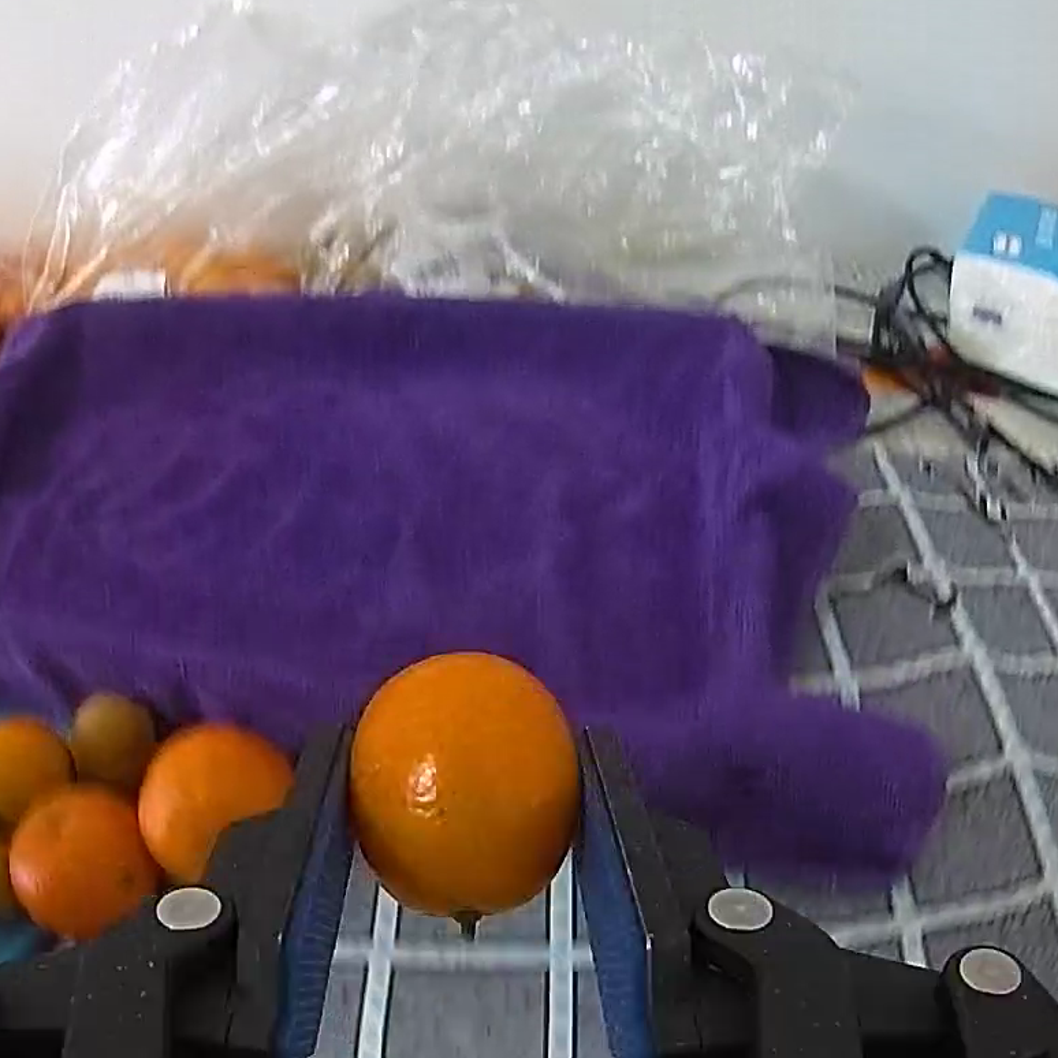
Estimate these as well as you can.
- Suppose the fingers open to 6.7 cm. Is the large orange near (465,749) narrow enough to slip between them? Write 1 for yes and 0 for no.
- 1
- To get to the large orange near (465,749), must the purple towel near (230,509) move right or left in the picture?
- right
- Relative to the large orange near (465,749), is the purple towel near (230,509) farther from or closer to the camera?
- farther
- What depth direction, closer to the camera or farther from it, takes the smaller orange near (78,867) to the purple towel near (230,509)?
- farther
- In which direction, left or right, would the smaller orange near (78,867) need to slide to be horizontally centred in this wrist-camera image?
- right
